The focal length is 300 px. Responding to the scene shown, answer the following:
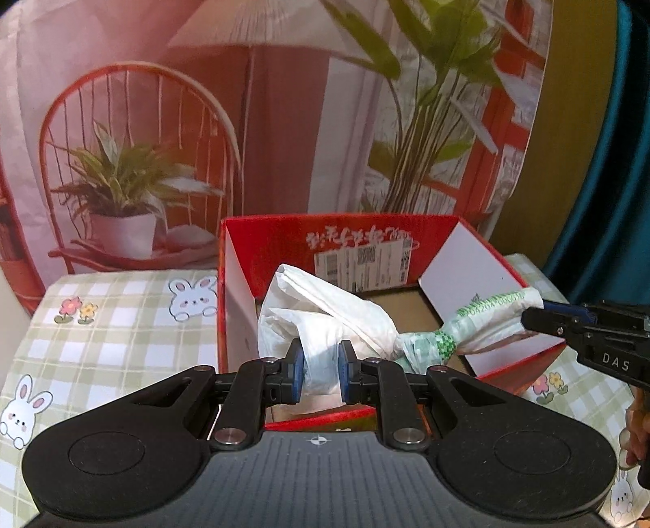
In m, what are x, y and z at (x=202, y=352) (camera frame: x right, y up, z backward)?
(-0.135, -0.095, -0.319)

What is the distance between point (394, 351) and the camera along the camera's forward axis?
0.16 meters

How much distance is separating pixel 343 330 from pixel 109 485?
4.94 inches

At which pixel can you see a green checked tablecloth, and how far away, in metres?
(101, 324), 0.321 metres

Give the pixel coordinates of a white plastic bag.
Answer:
[326,320]

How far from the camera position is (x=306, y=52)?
330 mm

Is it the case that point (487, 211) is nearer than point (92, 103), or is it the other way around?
point (92, 103)

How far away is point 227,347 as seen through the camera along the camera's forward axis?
0.620 ft

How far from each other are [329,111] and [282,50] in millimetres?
118

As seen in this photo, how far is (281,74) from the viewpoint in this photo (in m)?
0.35

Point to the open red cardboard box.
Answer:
(406, 236)

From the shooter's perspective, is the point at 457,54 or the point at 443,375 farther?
the point at 457,54

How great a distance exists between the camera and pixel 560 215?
0.57 m

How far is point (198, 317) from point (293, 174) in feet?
0.86

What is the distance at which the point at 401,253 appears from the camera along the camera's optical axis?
1.258 feet

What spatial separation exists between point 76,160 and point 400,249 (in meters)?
0.55

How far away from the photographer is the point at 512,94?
1.249 feet

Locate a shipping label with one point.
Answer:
[366, 260]

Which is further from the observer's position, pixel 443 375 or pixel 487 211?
pixel 487 211

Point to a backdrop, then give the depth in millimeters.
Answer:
(243, 122), 383 millimeters

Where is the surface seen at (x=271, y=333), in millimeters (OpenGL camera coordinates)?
(-25, -33, -153)

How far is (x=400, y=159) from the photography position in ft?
1.57
